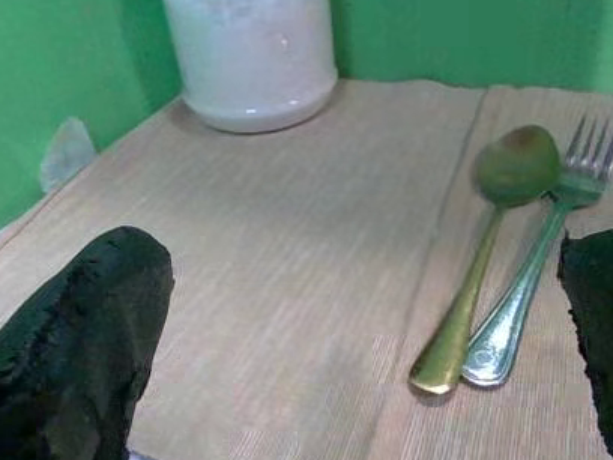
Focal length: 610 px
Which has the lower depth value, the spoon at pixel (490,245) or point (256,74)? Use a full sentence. Between the spoon at pixel (490,245) and point (256,74), the one that comes first in depth is the spoon at pixel (490,245).
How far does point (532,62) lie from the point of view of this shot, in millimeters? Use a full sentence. The distance from the camera to point (532,62) is 395 millimeters.
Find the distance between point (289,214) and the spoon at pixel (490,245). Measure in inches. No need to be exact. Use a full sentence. The spoon at pixel (490,245) lies at a distance from point (289,214) of about 4 inches.
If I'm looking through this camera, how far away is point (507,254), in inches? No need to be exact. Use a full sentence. Point (507,254) lies at roughly 11 inches from the camera.
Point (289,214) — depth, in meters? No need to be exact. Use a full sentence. The z-distance from the camera to point (289,214) is 0.34 meters.
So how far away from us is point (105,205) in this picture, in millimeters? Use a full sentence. Along the camera's viewing axis, point (105,205) is 365 millimeters out.
